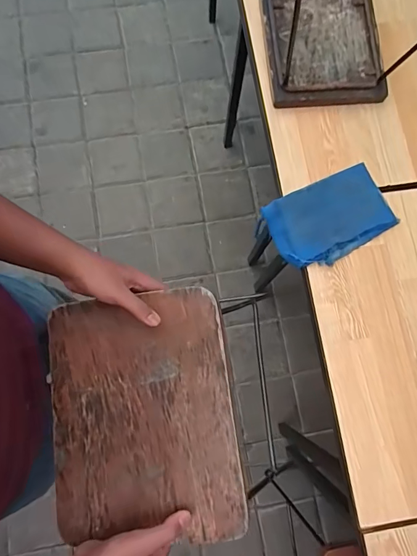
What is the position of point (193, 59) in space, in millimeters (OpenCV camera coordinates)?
(-68, -983, 1753)

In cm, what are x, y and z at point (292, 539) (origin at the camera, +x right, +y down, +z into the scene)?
(28.4, 88.8, 132.4)

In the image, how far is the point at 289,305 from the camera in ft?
4.883

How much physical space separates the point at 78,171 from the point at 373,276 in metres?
1.295

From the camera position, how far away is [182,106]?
1673 mm

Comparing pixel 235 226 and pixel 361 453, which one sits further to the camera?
pixel 235 226

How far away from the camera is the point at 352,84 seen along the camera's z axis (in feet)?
2.700

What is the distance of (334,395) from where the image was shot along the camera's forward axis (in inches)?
29.14

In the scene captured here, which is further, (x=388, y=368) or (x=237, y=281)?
(x=237, y=281)

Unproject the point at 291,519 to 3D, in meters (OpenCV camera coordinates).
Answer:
(0.285, 0.833, 1.342)

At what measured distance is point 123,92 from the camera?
172.1cm

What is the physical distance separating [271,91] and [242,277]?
2.683ft

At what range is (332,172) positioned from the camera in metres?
0.803

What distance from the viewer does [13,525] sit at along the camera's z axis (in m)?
1.373

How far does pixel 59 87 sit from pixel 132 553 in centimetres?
180.8

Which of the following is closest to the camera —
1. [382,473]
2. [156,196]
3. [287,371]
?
[382,473]

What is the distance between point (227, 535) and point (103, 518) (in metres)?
0.155

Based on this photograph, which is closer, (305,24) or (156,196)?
(305,24)

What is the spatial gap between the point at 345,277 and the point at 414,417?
0.952 feet

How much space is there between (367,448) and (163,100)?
1.540 m

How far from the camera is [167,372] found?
493mm

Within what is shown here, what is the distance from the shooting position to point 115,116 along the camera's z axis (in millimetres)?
1670

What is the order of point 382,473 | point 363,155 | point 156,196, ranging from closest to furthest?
point 382,473, point 363,155, point 156,196
